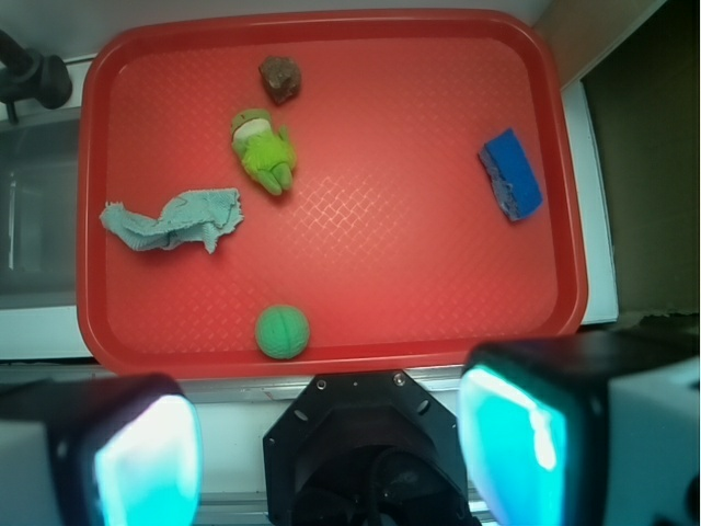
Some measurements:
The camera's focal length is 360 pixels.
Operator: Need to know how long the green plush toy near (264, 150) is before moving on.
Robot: 7.4cm
